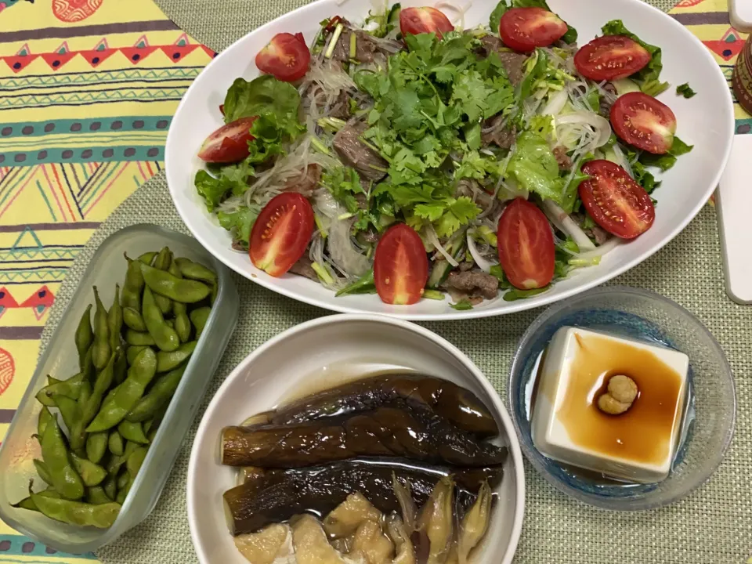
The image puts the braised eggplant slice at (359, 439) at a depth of thirty-three centimetres.
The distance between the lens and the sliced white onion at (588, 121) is thirty-six centimetres.
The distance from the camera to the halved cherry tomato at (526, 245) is thirty-four centimetres.
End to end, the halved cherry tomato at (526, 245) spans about four centimetres.
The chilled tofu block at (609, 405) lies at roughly thirty-two centimetres from the camera.
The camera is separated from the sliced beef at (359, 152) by thirty-six centimetres.
